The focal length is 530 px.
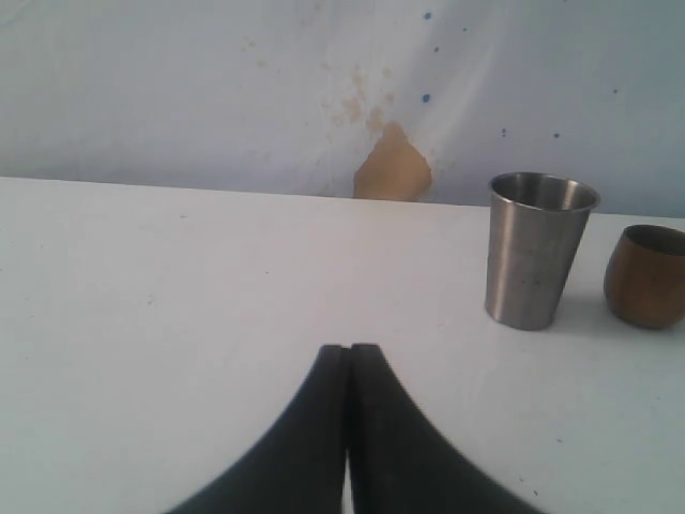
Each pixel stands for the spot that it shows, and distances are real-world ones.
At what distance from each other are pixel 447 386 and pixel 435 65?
1.540 feet

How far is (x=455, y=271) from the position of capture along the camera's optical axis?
1.894 ft

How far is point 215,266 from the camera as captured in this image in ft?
1.879

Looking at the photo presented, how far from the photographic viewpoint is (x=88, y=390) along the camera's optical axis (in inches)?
15.54

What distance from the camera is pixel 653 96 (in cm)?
70.8

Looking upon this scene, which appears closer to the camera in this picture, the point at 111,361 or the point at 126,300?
the point at 111,361

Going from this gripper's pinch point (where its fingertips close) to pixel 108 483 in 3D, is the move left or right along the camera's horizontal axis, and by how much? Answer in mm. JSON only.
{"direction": "left", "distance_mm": 142}

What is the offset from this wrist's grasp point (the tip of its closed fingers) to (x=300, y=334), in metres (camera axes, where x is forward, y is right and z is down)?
(0.342, -0.037, 0.057)

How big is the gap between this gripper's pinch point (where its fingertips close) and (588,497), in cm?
27.9

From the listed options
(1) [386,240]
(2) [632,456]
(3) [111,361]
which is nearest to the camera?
(2) [632,456]

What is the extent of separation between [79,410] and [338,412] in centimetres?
35.5

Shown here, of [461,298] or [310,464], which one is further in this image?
[461,298]

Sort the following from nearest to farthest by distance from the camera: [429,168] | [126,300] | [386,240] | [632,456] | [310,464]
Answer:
[310,464]
[632,456]
[126,300]
[386,240]
[429,168]

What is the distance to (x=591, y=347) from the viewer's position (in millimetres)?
459

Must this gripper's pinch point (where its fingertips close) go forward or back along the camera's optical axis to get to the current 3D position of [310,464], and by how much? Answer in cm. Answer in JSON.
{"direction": "back", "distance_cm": 4.9}

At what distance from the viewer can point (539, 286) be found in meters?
0.457

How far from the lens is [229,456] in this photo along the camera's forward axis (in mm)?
341

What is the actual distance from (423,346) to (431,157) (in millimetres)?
395

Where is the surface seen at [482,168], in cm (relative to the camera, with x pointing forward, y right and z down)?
(78.0, 20.9, -9.6)

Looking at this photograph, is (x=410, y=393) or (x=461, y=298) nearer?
(x=410, y=393)

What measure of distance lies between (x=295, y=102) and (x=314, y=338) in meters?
0.419

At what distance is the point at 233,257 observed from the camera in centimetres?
59.2

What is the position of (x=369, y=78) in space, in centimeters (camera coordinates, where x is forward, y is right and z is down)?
(73.8, 4.1, -21.6)

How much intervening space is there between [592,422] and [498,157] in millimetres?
466

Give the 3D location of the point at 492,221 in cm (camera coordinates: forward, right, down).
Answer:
(46.5, 13.4, -1.1)

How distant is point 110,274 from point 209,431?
25.7 cm

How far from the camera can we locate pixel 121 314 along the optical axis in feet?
1.588
